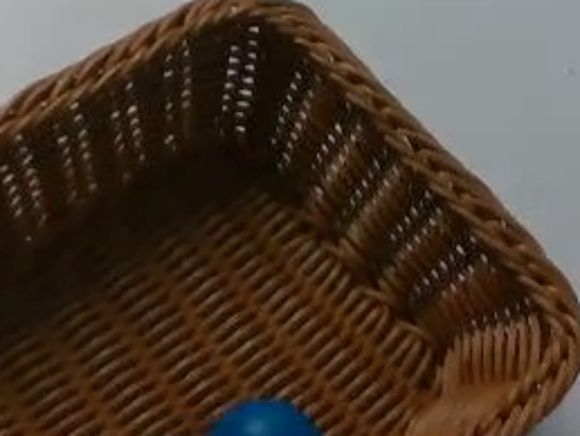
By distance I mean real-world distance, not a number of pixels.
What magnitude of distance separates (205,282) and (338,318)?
0.170ft

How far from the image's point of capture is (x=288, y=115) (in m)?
0.536

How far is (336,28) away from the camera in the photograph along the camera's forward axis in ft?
1.990

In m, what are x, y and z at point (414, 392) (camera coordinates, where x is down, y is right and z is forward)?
(0.064, 0.045, 0.515)

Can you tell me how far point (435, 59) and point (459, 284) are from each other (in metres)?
0.138

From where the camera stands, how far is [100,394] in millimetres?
492

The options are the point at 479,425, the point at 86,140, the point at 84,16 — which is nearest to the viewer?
the point at 479,425

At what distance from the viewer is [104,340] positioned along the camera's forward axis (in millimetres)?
503

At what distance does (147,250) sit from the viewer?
0.524m

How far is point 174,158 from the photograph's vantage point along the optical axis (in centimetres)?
54.4

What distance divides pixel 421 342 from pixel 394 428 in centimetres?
3.6

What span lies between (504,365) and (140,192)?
15.3cm

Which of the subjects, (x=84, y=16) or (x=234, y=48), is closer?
(x=234, y=48)

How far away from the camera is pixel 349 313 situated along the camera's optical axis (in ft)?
1.729

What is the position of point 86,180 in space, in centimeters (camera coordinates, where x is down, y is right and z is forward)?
(-1.4, -7.7, 51.6)

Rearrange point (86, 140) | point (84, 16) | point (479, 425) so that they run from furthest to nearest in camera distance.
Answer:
1. point (84, 16)
2. point (86, 140)
3. point (479, 425)

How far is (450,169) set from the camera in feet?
1.635

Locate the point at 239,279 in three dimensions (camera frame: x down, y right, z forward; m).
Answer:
(0.024, -0.019, 0.526)

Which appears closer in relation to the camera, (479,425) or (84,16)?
(479,425)

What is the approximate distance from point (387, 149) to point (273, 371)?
92 mm

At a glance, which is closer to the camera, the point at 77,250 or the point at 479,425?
the point at 479,425

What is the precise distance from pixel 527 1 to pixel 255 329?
21.9 cm

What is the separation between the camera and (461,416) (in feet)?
1.563
